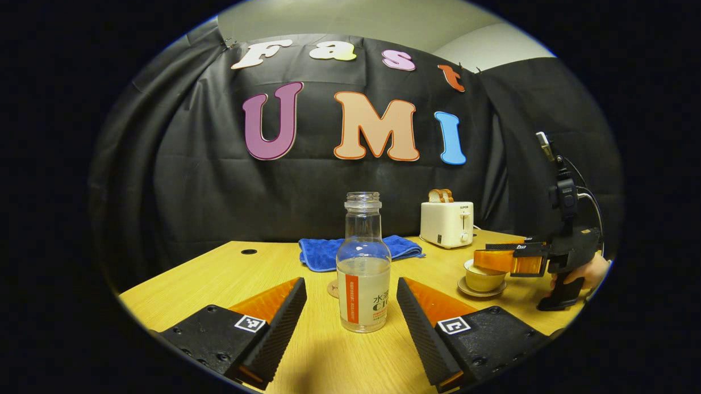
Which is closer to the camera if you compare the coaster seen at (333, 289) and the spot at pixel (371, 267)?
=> the spot at pixel (371, 267)
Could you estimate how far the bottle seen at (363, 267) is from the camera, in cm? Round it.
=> 16 centimeters
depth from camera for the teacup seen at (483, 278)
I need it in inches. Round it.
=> 7 inches
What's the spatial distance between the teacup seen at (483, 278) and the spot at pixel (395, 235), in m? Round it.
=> 0.36 meters
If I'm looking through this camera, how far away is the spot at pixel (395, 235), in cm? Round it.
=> 54 centimeters
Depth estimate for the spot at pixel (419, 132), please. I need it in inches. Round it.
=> 26 inches
